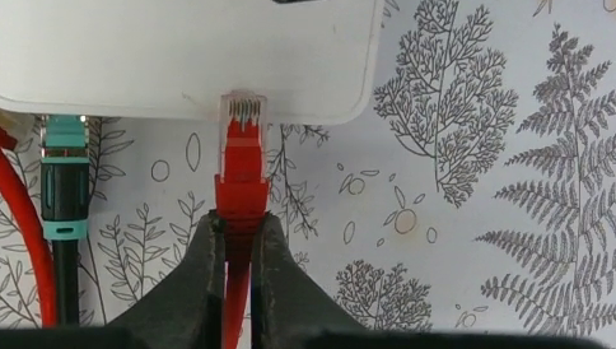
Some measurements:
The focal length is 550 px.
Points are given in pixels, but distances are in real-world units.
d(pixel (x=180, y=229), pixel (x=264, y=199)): 38 mm
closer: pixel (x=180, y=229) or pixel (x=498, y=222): Pixel (x=180, y=229)
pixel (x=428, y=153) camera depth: 199 mm
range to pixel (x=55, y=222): 135 mm
